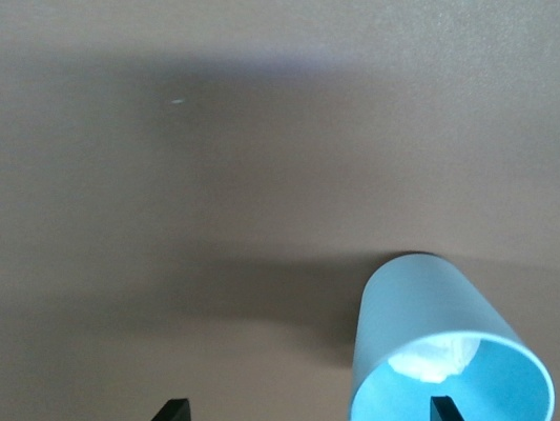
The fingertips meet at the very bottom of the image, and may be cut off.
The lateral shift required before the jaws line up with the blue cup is 4.5 cm right.
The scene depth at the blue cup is 21.0 cm.
